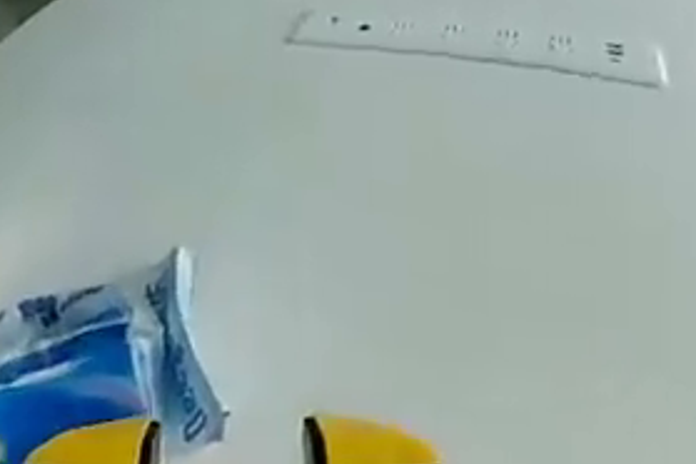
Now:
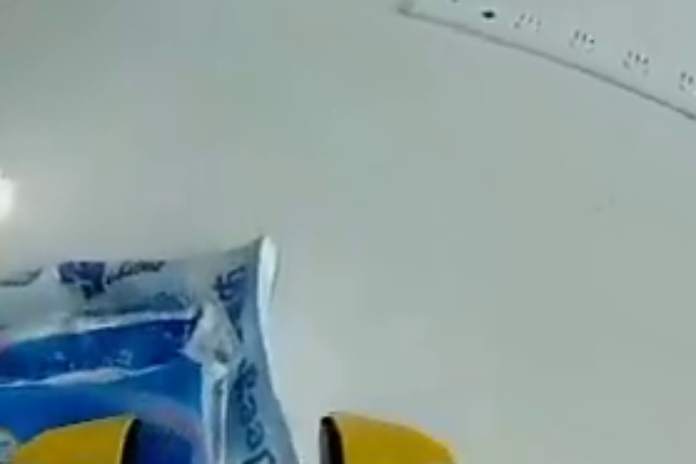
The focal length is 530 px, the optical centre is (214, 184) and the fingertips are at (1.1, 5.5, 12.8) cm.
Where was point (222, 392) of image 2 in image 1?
[146, 359]
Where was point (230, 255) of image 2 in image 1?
[155, 269]
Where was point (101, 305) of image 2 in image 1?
[57, 328]
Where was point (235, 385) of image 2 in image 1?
[166, 362]
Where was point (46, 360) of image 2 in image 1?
[17, 373]
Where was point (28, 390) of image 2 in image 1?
[5, 393]
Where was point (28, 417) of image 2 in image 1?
[8, 419]
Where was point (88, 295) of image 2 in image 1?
[46, 324]
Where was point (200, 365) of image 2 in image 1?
[130, 343]
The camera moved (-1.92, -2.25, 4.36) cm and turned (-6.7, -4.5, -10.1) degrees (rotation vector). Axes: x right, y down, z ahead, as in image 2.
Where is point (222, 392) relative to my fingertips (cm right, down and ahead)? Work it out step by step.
Same point in image 1: (146, 359)
Lens distortion: small
Without the rotation = (146, 359) rotated by (6.7, 4.5, 10.1) degrees = (166, 281)
Parallax in y = 281 - 392 = -111 px
Pixels from centre = 281 - 184 = 97 px
Depth = (focal length * move down - pixels from centre * move ahead) / parallax = (530 * (-2.25) - 97 * 4.36) / (-111) = (-1192.5 - 422.92) / (-111) = -1615.42 / (-111) = 14.6 cm
Right of the camera ~ 0.2 cm
Down from the camera ~ 6.0 cm
From the fingertips = (right, down, depth) - fingertips = (0.2, 6.0, 14.6) - (1.1, 5.5, 12.8) = (-0.9, 0.5, 1.8) cm
If I closed now, would that point be between the fingertips? no
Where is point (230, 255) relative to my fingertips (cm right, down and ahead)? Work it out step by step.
Same point in image 1: (155, 269)
Lens distortion: small
Without the rotation = (155, 269) rotated by (6.7, 4.5, 10.1) degrees = (189, 198)
Parallax in y = 198 - 255 = -57 px
Pixels from centre = 198 - 184 = 14 px
Depth = (focal length * move down - pixels from centre * move ahead) / parallax = (530 * (-2.25) - 14 * 4.36) / (-57) = (-1192.5 - 61.04) / (-57) = -1253.54 / (-57) = 22.0 cm
Right of the camera = (x - centre x) * depth / focal length = (230 - 214) * 22.0 / 530 = 0.7 cm
Down from the camera = (y - centre y) * depth / focal length = (255 - 184) * 22.0 / 530 = 2.9 cm
From the fingertips = (right, down, depth) - fingertips = (0.7, 2.9, 22.0) - (1.1, 5.5, 12.8) = (-0.4, -2.6, 9.2) cm
If I closed now, would that point be between the fingertips? no
